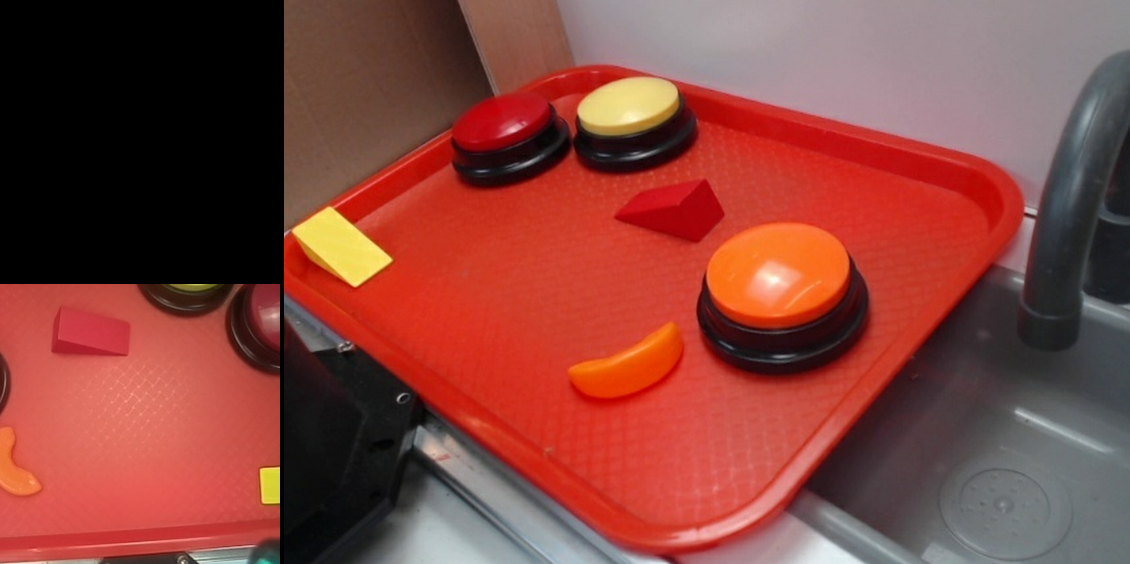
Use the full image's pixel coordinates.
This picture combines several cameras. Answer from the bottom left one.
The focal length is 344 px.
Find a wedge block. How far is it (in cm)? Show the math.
Pixel: (90, 332)
Edge pixels: (52, 329), (129, 334)
Apparent size = √((129 - 52)² + (334 - 329)²) = 77 px
True size ≈ 6.3 cm
Depth = focal length × true size / apparent size = 344 × 6.3 / 77 = 28.1 cm
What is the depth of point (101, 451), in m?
0.28
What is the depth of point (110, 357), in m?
0.29
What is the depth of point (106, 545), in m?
0.27
